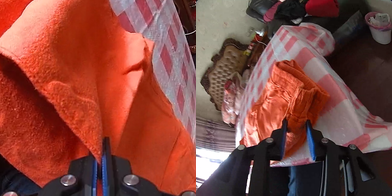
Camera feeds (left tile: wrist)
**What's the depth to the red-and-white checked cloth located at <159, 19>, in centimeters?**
38.0

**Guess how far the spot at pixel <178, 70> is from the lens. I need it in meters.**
0.438

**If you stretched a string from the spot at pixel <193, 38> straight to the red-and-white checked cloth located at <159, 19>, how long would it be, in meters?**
0.940

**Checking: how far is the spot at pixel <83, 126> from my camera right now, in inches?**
4.0

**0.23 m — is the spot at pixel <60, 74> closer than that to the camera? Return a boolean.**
True

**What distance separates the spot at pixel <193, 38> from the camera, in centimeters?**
112.6

